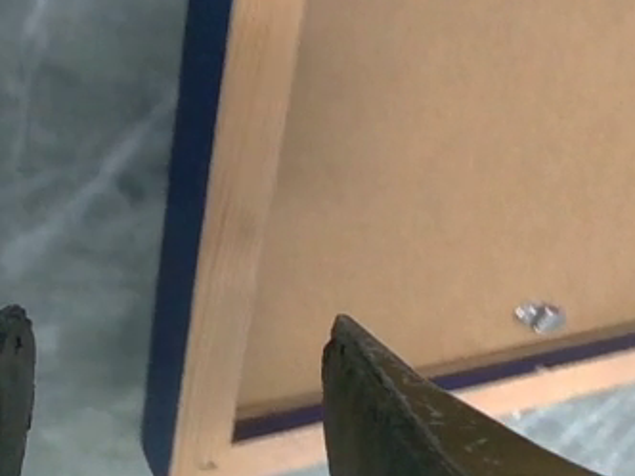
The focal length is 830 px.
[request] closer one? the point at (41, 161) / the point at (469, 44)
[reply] The point at (41, 161)
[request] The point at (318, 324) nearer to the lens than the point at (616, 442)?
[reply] Yep
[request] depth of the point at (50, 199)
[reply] 16.8 centimeters
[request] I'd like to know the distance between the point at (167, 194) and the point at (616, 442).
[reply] 24.8 centimeters
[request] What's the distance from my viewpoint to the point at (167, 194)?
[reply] 18.1 centimeters
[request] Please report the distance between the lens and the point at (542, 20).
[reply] 20.0 centimeters
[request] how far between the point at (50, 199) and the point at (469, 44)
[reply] 10.0 centimeters
